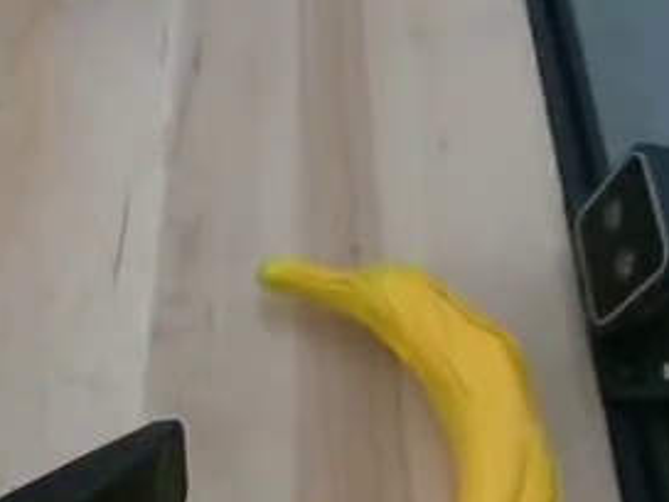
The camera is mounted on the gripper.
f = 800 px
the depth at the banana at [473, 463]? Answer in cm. 19.7 cm
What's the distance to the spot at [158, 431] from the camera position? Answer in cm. 10.1 cm
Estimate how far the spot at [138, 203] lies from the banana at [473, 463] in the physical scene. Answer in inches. 5.4 in
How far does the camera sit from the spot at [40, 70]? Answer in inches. 11.3 in
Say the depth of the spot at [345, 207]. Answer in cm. 27.1 cm
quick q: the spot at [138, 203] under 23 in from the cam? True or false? true
